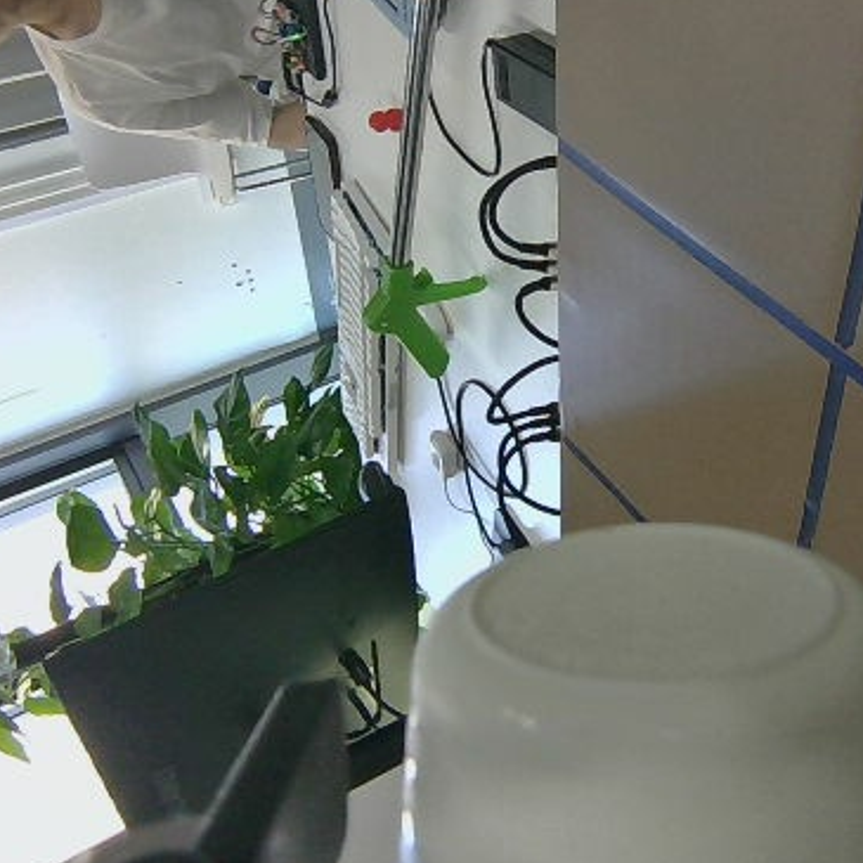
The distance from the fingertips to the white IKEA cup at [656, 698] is 2 in.
